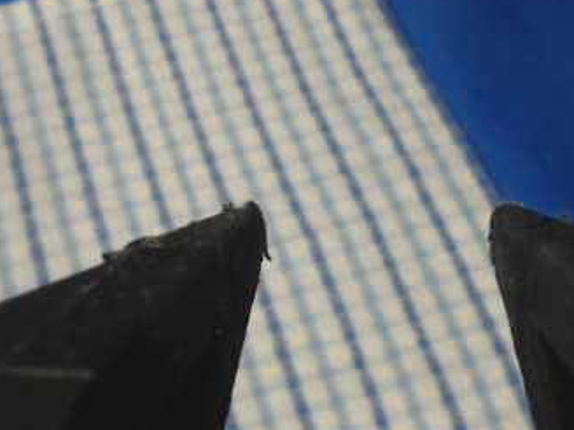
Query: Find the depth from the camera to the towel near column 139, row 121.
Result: about 52.2 cm
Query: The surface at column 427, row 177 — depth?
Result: about 50.2 cm
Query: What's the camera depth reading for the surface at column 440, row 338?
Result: about 45.2 cm
